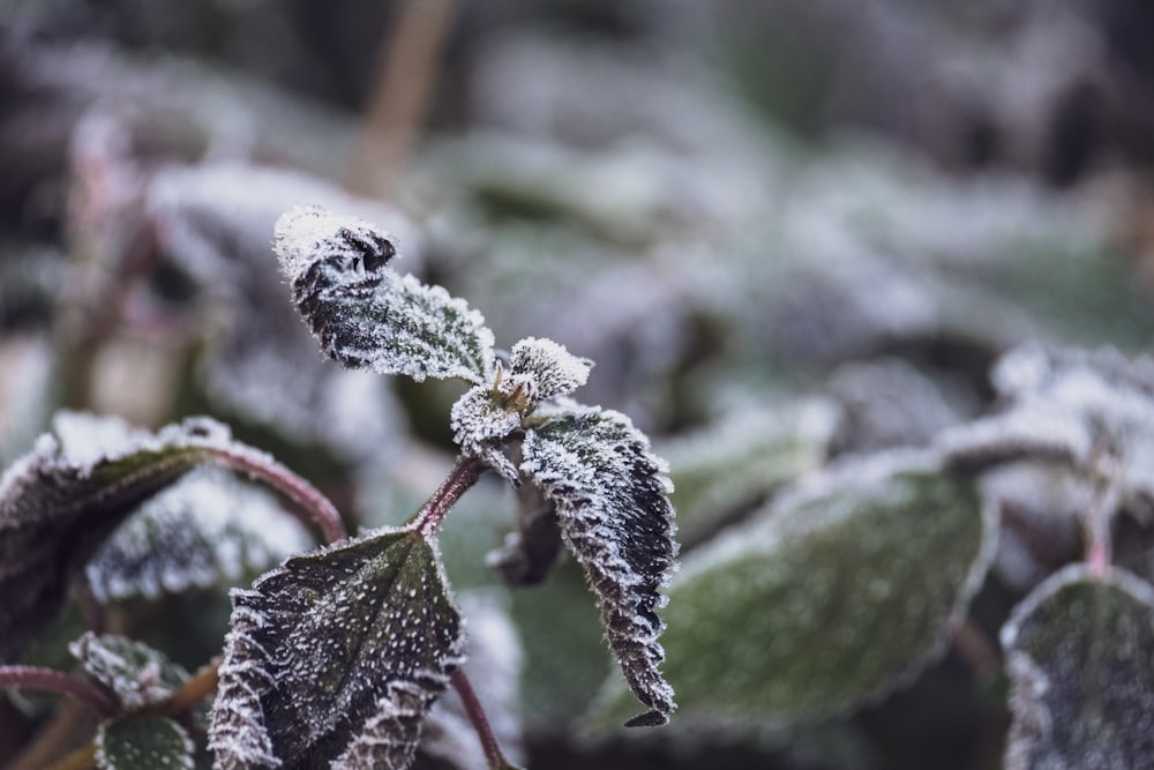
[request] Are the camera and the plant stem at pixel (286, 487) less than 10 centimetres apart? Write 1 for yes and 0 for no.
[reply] 0
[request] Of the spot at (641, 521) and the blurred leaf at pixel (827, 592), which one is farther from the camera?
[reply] The blurred leaf at pixel (827, 592) is deeper.
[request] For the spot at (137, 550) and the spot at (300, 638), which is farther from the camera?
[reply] The spot at (137, 550) is further.
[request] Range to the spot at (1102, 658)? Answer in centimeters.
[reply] I'd estimate 20.2 centimetres.
